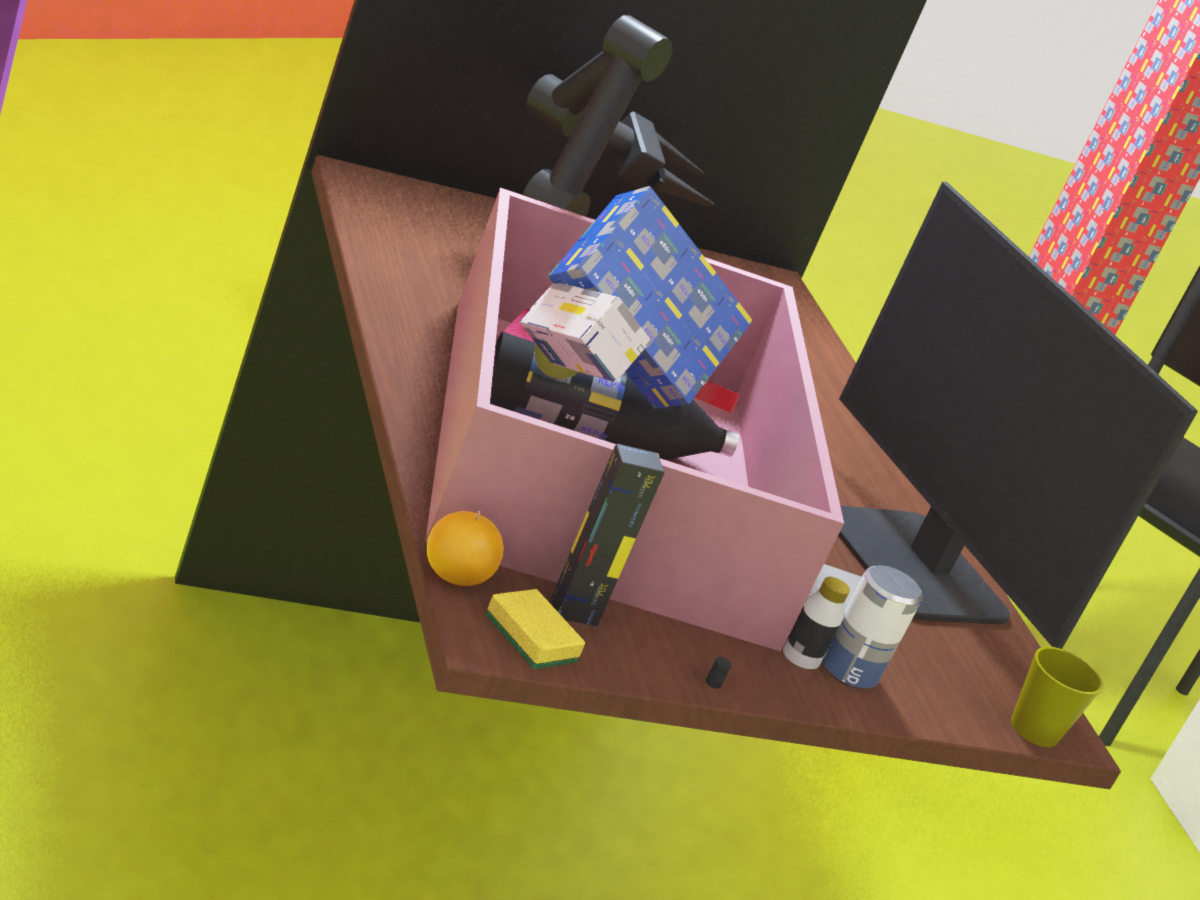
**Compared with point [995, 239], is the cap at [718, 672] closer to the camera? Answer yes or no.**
Yes

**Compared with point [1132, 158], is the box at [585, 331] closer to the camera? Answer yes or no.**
Yes

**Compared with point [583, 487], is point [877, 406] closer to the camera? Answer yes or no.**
No

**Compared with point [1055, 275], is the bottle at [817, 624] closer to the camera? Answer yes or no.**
Yes

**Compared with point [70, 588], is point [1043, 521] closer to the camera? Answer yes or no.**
Yes

